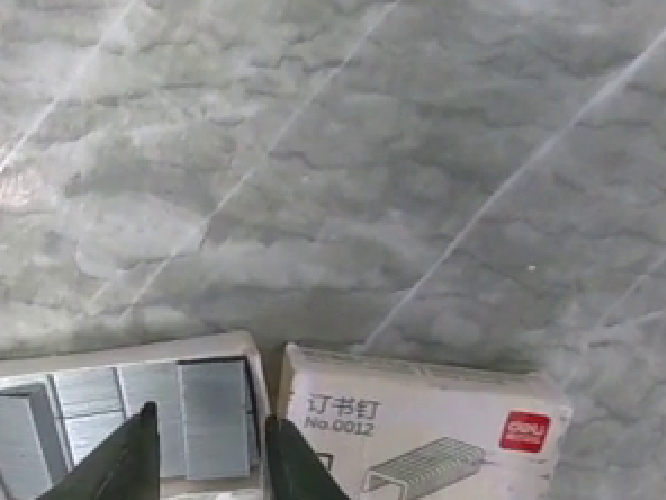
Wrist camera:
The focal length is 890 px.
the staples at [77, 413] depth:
172 millimeters
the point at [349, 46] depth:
162 millimeters
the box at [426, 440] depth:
168 millimeters
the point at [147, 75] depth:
159 millimeters
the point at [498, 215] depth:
175 millimeters
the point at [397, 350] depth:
181 millimeters
